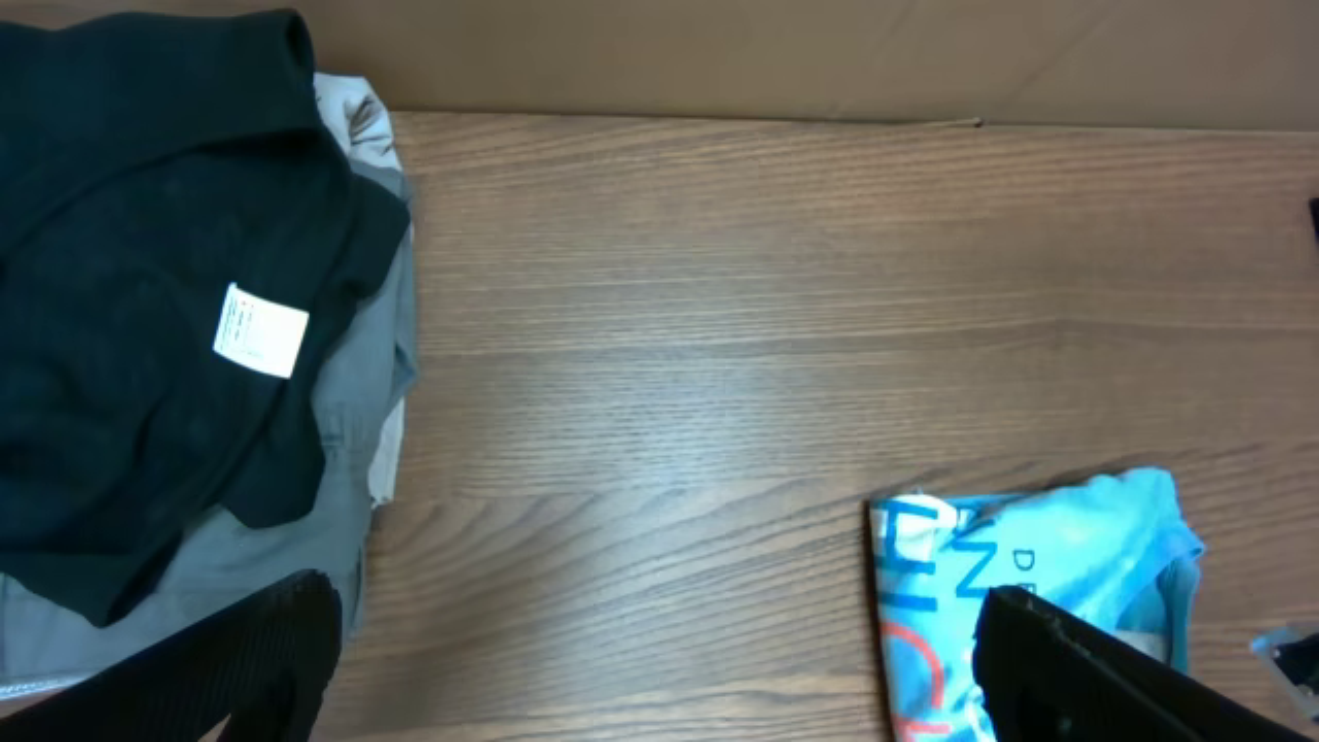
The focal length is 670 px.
A grasp on the small white tag at (262, 326) requires a jaw opening of about 3.0 centimeters.
From the viewpoint of this photo, the black cloth at (180, 186) is 25.2 centimeters away.
Looking through the camera, the small white tag at (262, 326) is about 24.5 centimeters away.
